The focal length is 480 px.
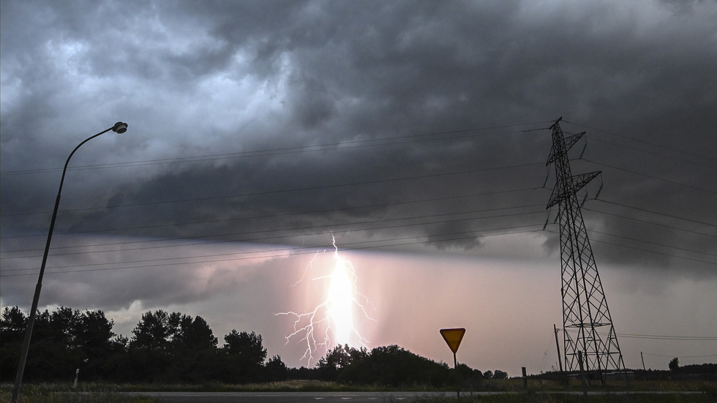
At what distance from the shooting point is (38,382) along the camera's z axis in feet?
175

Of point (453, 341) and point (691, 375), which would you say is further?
point (691, 375)

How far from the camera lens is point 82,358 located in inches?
2539

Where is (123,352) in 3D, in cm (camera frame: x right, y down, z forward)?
(-3318, 2126, 6775)

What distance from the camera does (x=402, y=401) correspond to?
72.8 feet

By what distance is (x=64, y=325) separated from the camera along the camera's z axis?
241 ft

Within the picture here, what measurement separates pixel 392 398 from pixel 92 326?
66.4 m

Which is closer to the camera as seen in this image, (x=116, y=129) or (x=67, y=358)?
(x=116, y=129)

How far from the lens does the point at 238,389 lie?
113 feet

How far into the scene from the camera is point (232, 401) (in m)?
23.2

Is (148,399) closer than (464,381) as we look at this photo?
Yes

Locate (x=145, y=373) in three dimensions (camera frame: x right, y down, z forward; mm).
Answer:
(-28319, 22909, 64000)

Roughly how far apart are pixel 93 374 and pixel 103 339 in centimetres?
818

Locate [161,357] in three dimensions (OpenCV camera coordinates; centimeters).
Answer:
(-2650, 2095, 6456)

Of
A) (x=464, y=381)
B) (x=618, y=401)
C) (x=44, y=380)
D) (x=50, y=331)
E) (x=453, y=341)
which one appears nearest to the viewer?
(x=453, y=341)

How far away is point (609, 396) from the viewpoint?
22.7 metres

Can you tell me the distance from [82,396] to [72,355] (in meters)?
51.4

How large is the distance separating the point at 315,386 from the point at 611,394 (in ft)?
67.8

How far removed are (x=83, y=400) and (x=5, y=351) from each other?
52437 millimetres

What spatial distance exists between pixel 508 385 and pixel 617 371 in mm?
10060

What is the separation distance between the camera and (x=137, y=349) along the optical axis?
65.5m

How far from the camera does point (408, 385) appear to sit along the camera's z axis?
147ft

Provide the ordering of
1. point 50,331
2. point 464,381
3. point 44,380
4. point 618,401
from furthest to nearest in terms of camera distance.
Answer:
point 50,331 > point 44,380 > point 464,381 > point 618,401
